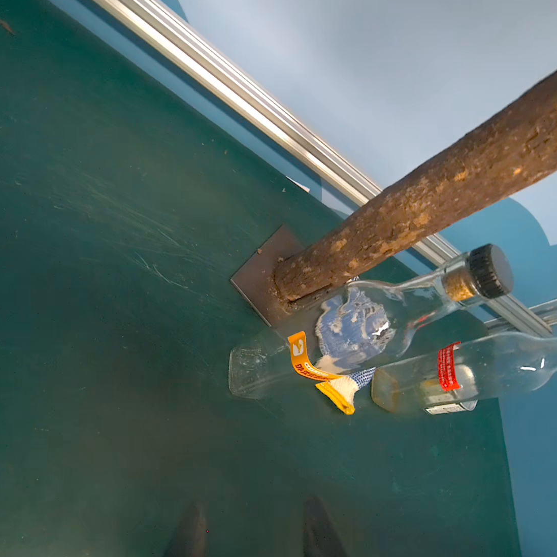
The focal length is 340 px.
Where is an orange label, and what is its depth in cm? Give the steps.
Pixel: (303, 366)
Edge pixels: (288, 337), (323, 380)
Span in pixels = √((323 - 288)² + (380 - 337)²) = 55 px
True span ≈ 4.3 cm
Depth = focal length × true span / span in pixels = 340 × 4.3 / 55 = 26.6 cm
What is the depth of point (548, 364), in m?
0.341
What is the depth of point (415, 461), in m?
0.499
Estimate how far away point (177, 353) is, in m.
0.355
